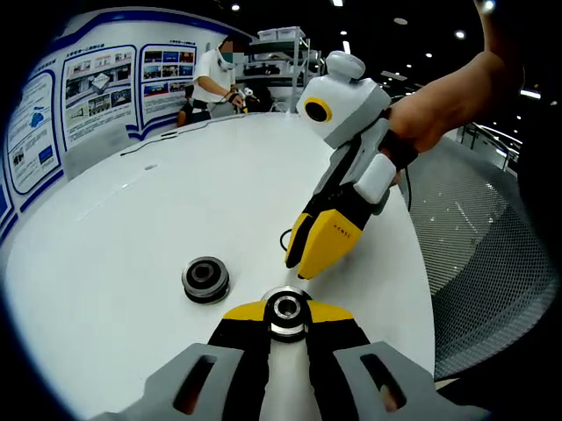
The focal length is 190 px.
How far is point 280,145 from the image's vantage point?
1.743ft

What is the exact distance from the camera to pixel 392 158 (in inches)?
4.85

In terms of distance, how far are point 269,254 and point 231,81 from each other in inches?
69.62

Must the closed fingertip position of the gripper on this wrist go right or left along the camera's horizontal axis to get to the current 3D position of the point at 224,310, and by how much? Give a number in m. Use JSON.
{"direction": "left", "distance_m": 0.053}

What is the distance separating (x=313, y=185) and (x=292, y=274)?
189 mm

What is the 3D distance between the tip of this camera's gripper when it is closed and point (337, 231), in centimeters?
5.7

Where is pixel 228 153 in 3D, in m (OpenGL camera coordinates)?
(-0.149, 0.166, -0.463)

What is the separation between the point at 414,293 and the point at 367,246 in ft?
0.266

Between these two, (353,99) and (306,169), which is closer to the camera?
(353,99)

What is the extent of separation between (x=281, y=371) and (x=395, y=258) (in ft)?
0.554

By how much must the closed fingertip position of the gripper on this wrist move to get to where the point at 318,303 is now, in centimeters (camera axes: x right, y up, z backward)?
(1.7, 0.5, 1.3)

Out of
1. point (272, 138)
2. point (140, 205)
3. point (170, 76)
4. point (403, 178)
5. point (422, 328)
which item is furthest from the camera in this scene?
point (170, 76)

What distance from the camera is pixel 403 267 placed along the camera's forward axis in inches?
6.84

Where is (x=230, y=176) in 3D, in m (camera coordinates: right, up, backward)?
(-0.102, 0.073, -0.337)

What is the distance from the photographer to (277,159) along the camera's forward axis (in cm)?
42.3

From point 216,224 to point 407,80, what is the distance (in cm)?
586.6

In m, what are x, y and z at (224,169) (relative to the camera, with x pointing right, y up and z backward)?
(-0.125, 0.094, -0.366)

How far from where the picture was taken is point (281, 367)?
0.098 m

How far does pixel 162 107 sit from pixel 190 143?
1.993 meters

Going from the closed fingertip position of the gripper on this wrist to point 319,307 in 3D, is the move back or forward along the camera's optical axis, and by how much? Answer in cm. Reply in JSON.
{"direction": "back", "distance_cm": 1.9}

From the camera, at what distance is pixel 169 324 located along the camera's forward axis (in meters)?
0.113

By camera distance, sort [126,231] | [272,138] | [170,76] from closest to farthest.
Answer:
1. [126,231]
2. [272,138]
3. [170,76]

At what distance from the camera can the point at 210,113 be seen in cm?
134.6

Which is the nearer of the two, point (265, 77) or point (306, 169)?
point (306, 169)

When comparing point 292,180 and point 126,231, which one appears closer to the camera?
point 126,231

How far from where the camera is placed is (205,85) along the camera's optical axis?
3.370 ft

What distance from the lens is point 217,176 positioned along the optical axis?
338 millimetres
